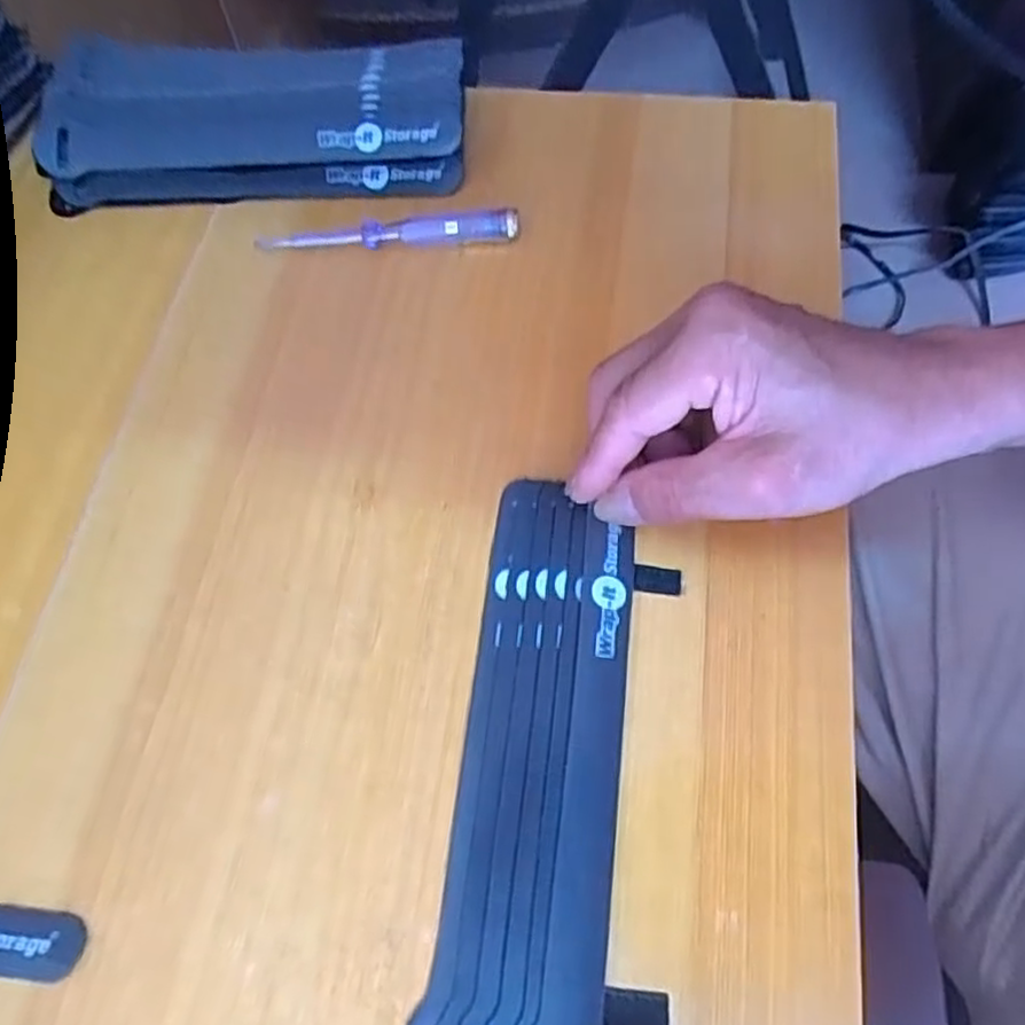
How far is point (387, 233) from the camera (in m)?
0.362
